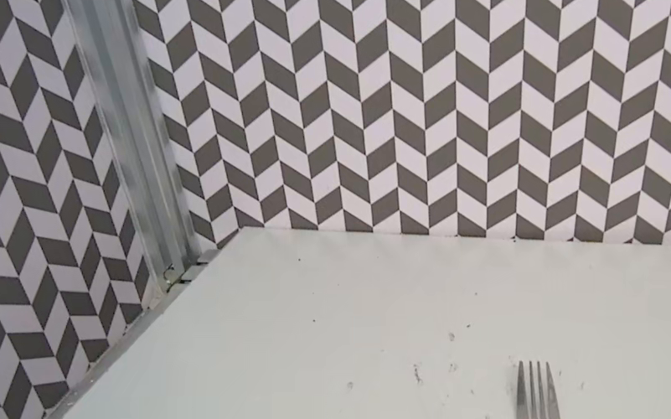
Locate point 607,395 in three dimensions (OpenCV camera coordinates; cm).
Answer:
(16.2, 10.3, 30.3)

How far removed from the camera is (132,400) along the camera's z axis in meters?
0.349

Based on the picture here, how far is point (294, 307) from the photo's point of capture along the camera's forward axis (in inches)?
16.50

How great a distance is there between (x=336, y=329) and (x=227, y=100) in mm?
236

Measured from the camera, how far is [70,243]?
479mm

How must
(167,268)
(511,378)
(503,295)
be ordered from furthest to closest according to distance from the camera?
(167,268) → (503,295) → (511,378)

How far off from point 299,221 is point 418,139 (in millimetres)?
140

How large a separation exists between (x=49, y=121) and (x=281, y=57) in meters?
0.182

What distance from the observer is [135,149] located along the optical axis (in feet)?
1.757

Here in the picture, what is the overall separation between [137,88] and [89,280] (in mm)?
158

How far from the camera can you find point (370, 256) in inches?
18.95

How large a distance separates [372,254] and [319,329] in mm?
107

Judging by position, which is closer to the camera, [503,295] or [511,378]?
[511,378]

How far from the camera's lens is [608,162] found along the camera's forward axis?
46.3 centimetres

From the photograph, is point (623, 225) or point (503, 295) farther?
point (623, 225)

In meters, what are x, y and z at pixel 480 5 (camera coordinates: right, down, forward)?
(0.118, -0.147, 0.450)

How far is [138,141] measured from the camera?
0.534 m

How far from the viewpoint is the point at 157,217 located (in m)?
0.558

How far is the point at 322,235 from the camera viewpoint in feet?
1.718

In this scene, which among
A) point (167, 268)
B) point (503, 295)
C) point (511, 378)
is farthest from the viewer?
point (167, 268)

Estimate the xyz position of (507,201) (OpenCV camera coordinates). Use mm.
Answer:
(160, -5, 498)

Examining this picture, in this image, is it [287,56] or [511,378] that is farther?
[287,56]

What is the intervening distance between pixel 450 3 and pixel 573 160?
160mm
